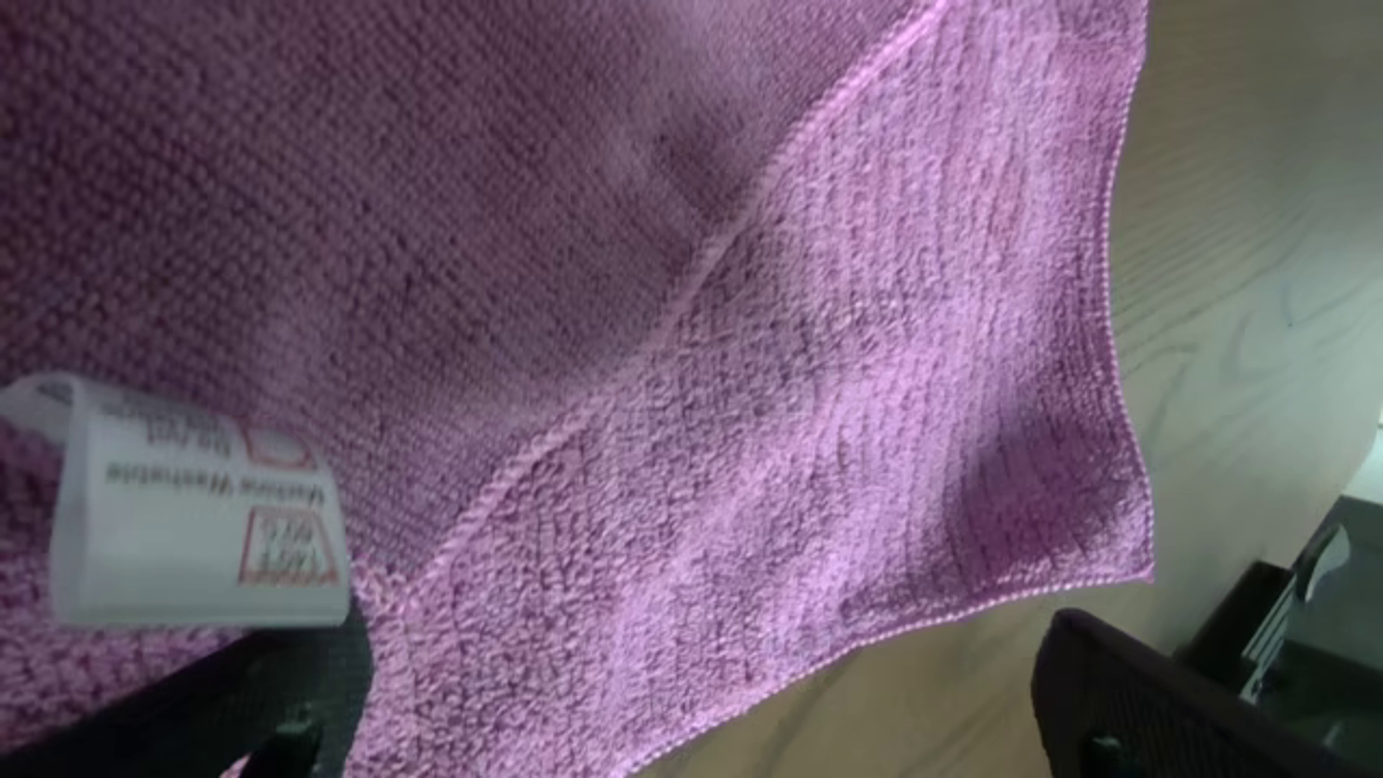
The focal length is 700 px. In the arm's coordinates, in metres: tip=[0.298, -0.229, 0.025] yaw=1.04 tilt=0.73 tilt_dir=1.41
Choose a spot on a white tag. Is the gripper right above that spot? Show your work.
White tag: pixel (199, 537)
Where the gripper would land: (579, 562)
Error right in the picture ≈ -0.052 m
Error up in the picture ≈ 0.027 m
Picture right, in the arm's axes = (cos(yaw), sin(yaw)) = (cos(1.04), sin(1.04)) = (0.506, 0.862)
Picture up, in the arm's axes = (-sin(yaw), cos(yaw)) = (-0.862, 0.506)
Move = error right × picture right + error up × picture up = -0.052 × (0.506, 0.862) + 0.027 × (-0.862, 0.506) = (-0.050, -0.031) m
Target = tip + move = (0.298, -0.229) + (-0.050, -0.031) = (0.248, -0.260) m
Length of the move = √((-0.050)² + (-0.031)²) = 0.059 m
Lined up (within 0.02 m)? 0.059 ≥ 0.02, so no
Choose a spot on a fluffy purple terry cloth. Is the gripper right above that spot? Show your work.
Fluffy purple terry cloth: pixel (640, 260)
Where the gripper would land: (579, 562)
Error right in the picture ≈ 0.015 m
Error up in the picture ≈ 0.049 m
Picture right, in the arm's axes = (cos(yaw), sin(yaw)) = (cos(1.04), sin(1.04)) = (0.506, 0.862)
Picture up, in the arm's axes = (-sin(yaw), cos(yaw)) = (-0.862, 0.506)
Move = error right × picture right + error up × picture up = 0.015 × (0.506, 0.862) + 0.049 × (-0.862, 0.506) = (-0.035, 0.038) m
Target = tip + move = (0.298, -0.229) + (-0.035, 0.038) = (0.263, -0.191) m
Length of the move = √((-0.035)² + 0.038²) = 0.052 m
Lined up (within 0.02 m)? 0.052 ≥ 0.02, so no
